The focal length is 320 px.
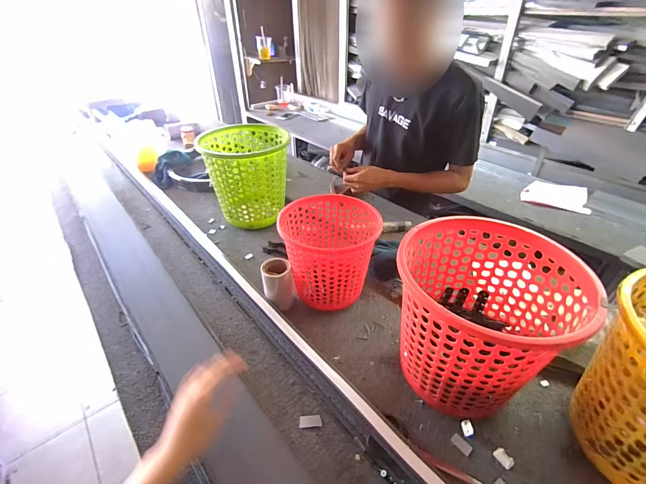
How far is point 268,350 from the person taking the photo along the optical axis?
24.89 inches

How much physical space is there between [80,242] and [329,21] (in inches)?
91.01

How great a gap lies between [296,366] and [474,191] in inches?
51.30

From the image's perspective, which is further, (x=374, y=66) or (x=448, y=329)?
(x=374, y=66)

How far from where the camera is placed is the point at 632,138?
4.483ft

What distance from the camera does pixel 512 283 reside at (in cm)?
54.8

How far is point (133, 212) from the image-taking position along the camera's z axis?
108.0 centimetres

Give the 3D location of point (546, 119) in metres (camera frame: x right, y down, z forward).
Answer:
(1.070, -0.591, 1.547)

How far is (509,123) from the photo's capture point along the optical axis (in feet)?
5.600

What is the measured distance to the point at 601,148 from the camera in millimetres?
1442

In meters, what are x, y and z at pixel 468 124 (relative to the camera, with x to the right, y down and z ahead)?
(0.412, -0.334, 0.913)

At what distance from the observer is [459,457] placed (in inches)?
18.72

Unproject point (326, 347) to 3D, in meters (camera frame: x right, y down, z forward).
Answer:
(0.007, 0.207, 0.630)

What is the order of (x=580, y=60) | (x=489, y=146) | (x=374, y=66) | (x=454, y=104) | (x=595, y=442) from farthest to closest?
1. (x=489, y=146)
2. (x=580, y=60)
3. (x=374, y=66)
4. (x=454, y=104)
5. (x=595, y=442)

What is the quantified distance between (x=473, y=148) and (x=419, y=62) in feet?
0.967

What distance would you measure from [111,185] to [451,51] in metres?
1.303

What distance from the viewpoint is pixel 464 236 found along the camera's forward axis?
554 millimetres

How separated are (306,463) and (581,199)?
5.068 ft

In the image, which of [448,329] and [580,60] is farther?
[580,60]

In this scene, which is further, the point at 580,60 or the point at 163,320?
the point at 580,60

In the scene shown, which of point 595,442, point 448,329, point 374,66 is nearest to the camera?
point 448,329

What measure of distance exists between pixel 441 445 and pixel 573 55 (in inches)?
68.18

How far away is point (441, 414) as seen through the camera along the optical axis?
1.719 feet
